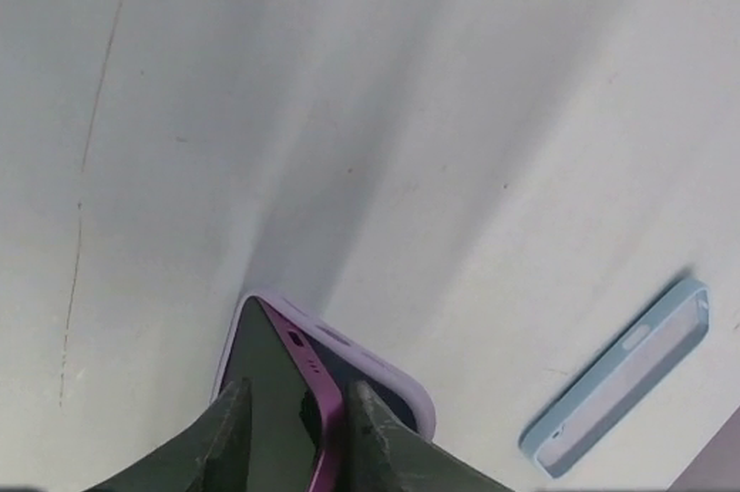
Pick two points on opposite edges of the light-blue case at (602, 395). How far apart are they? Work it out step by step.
True size: about 15.2 cm
Edge pixels: (535, 463), (706, 292)
Size in the image = sqrt((706 - 535)^2 + (463 - 292)^2) = 242 px
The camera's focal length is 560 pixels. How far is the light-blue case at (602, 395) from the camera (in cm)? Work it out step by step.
Depth = focal length * true size / size in the image = 560 * 15.2 / 242 = 35.2 cm
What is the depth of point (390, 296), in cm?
22.2
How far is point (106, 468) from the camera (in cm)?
19.7
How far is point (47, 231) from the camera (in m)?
0.144
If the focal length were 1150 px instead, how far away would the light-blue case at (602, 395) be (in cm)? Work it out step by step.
Depth = focal length * true size / size in the image = 1150 * 15.2 / 242 = 72.2 cm
